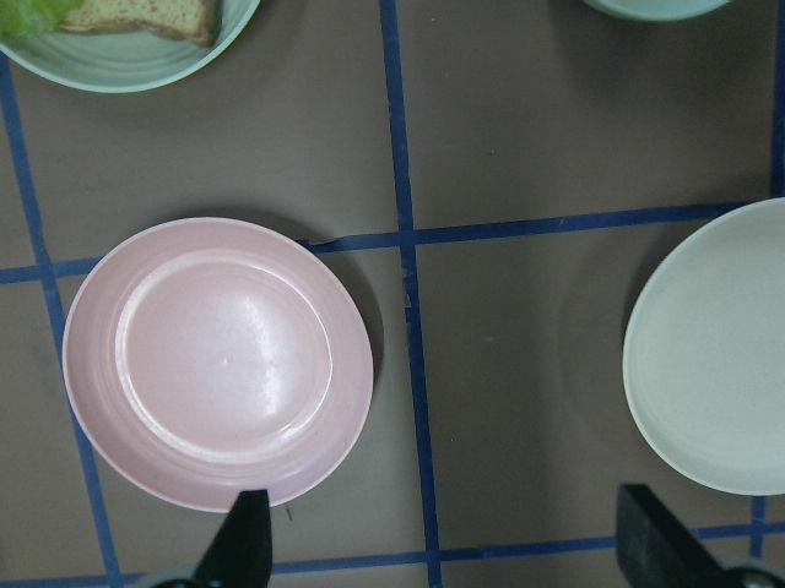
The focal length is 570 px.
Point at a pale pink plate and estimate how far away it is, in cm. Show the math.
Location: (222, 360)
Endpoints: (66, 382), (369, 346)
Size in pixels = sqrt((369 - 66)**2 + (382 - 346)**2) = 305 px
True size ~ 20.1 cm
Depth = focal length * true size / size in pixels = 570 * 20.1 / 305 = 37.6 cm
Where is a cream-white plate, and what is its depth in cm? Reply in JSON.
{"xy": [719, 348], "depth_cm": 38.4}
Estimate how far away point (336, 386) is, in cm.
39.1
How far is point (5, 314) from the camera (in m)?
0.389
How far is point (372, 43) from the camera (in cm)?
34.9
